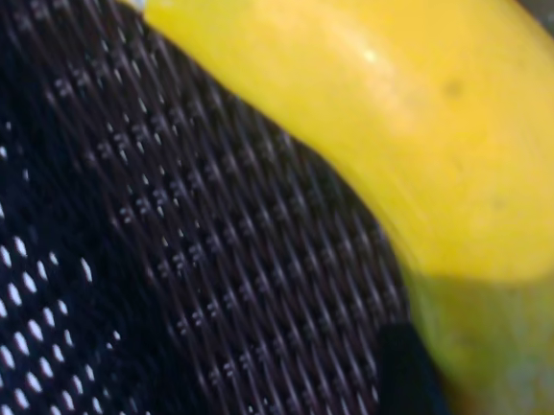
From this vantage point, how far off is the point at (x=21, y=335) in millimeters? Roughly is fine. Reply in plain English. -> Roughly 217 mm from the viewpoint.
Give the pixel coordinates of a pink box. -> There isn't a pink box in this view.
Guess how far the point at (x=99, y=89) is from the lens. Use millimeters. Roughly is fine. Reply in plain English. -> That's 201 mm.
I want to know how far the point at (x=151, y=413) is from the woven basket floor at (x=204, y=267). Use millimeters. Roughly is fine. Reply in plain English. -> approx 74 mm
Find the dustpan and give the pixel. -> No dustpan in view, so I can't say.
